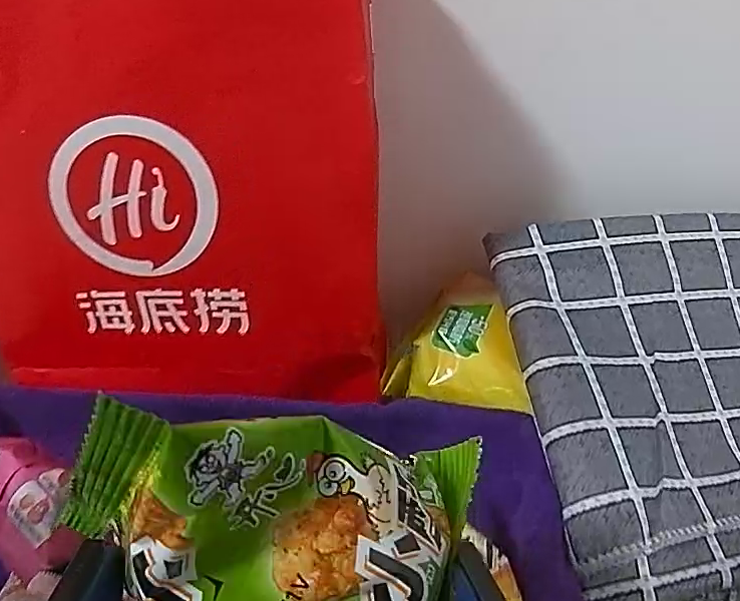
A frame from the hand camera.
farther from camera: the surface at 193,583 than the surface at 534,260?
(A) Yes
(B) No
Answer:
(B)
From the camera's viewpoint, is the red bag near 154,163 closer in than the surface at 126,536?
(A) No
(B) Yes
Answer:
(A)
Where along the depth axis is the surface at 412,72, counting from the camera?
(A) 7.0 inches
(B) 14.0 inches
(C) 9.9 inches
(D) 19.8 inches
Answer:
(B)
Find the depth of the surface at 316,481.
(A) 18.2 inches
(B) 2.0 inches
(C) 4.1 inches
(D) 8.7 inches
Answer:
(C)
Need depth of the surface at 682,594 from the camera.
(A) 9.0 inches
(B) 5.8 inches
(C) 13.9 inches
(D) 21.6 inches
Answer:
(A)
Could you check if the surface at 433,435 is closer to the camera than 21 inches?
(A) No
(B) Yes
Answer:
(B)
